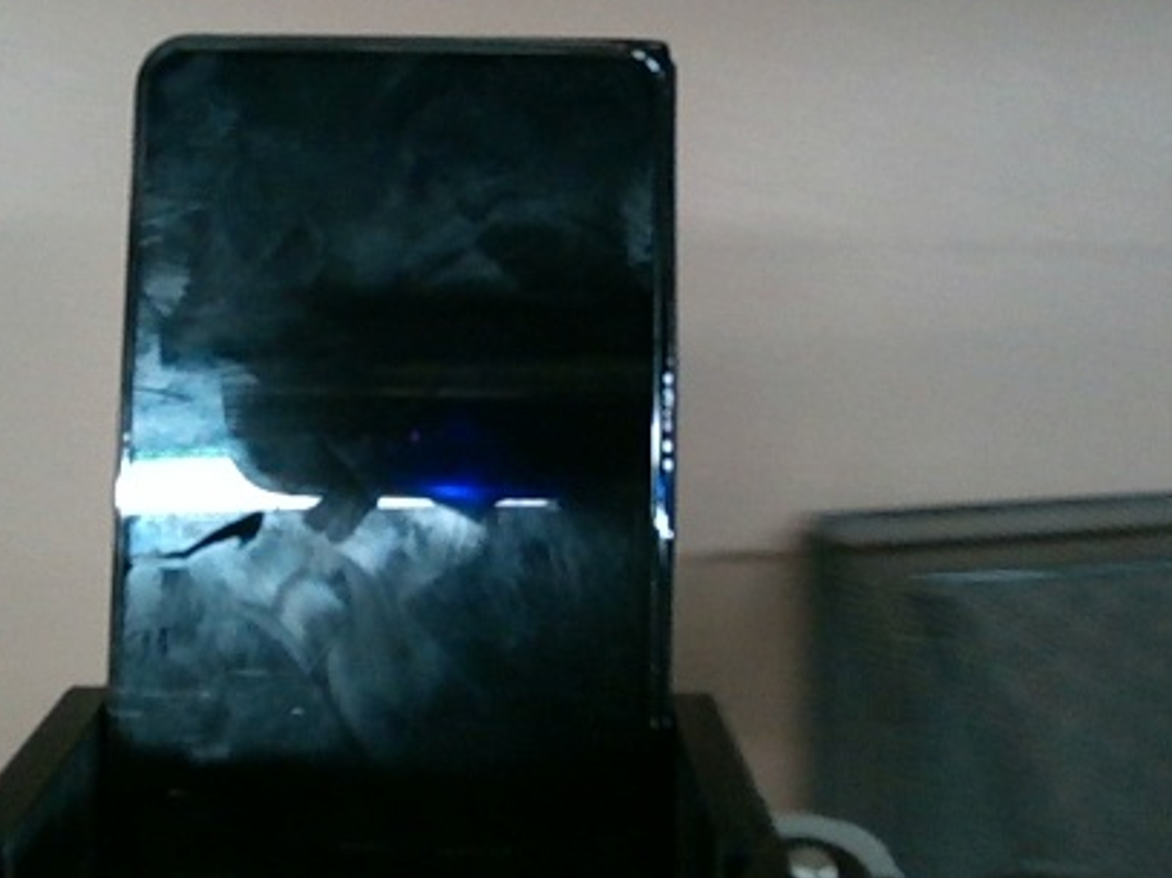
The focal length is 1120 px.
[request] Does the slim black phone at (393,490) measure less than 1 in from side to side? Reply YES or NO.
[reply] NO.
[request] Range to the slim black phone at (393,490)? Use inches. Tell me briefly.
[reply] Close to 5.4 in.
